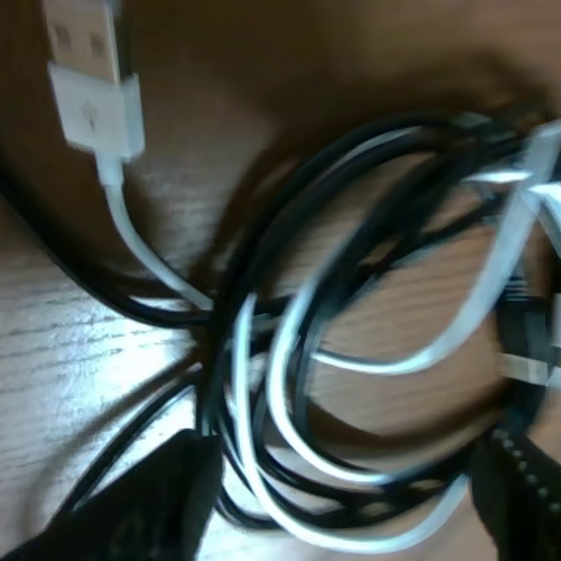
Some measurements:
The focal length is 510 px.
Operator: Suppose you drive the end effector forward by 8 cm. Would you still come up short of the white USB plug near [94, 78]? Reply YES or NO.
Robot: NO
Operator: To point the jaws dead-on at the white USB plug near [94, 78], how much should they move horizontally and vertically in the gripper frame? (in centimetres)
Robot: 4.8 cm to the left and 6.5 cm up
